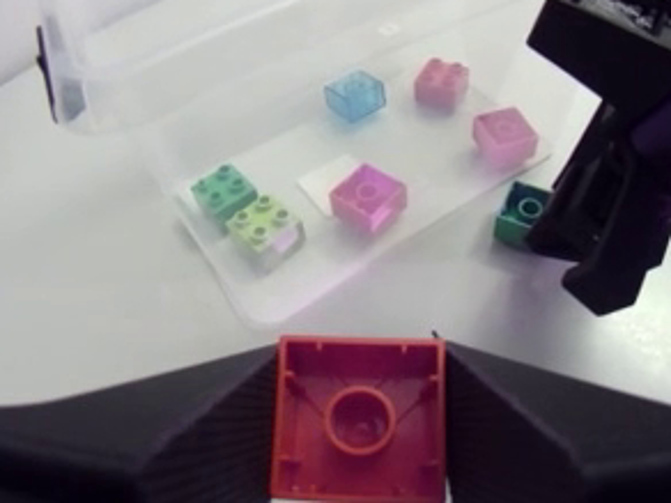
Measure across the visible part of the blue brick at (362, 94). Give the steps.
Actual span ≈ 2.2 cm
Edge pixels: (329, 111), (383, 84)
Span in pixels = √((383 − 329)² + (111 − 84)²) = 60 px
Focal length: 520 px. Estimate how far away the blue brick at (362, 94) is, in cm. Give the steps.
Distance = focal length × actual span / span in pixels = 520 × 2.2 / 60 = 19.1 cm
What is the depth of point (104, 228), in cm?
32.5
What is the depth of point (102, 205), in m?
0.340
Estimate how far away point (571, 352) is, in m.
0.244
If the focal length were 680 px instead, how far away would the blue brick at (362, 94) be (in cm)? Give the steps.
Distance = focal length × actual span / span in pixels = 680 × 2.2 / 60 = 24.9 cm
